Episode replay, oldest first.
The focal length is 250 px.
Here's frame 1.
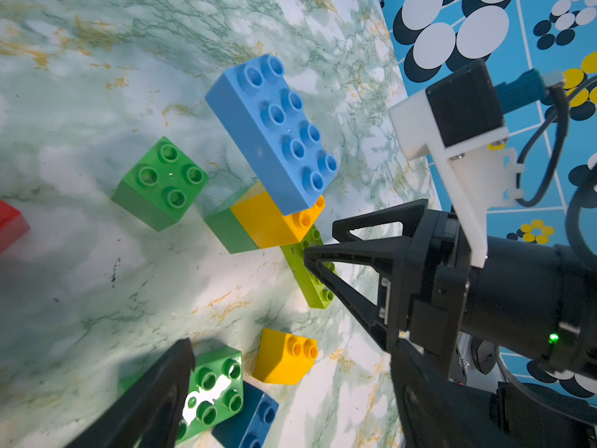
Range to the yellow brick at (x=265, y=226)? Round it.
0.14 m.
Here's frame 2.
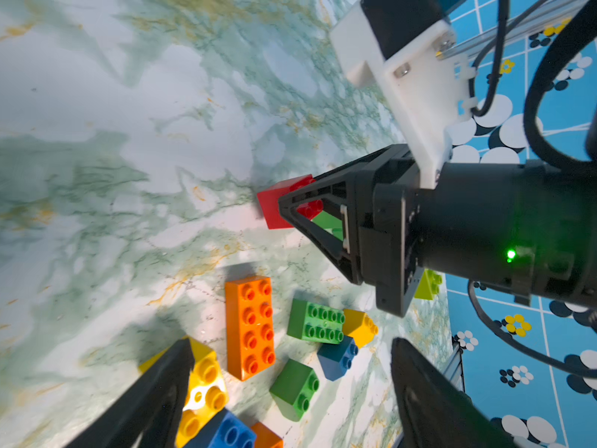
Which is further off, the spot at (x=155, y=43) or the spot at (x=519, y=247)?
The spot at (x=155, y=43) is further.
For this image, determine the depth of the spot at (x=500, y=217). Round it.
0.11 m or so.
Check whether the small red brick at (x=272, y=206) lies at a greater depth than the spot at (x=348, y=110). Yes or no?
No
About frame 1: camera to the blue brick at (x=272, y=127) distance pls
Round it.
Depth: 0.10 m.
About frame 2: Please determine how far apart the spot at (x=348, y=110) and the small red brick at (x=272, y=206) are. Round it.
Around 0.23 m, point to point.
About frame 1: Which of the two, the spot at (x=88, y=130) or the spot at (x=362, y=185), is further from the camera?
The spot at (x=362, y=185) is farther.
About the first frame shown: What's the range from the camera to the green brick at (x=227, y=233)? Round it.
0.17 m.
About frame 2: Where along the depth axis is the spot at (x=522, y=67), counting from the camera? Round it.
0.61 m, roughly.
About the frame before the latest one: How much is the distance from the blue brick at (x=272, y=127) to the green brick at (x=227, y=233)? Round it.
Roughly 0.09 m.
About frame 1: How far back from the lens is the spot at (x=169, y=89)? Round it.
Around 0.17 m.
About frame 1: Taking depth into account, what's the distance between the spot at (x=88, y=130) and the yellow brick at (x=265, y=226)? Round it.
Around 0.11 m, point to point.
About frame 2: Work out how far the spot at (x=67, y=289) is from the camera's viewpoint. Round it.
Around 0.13 m.
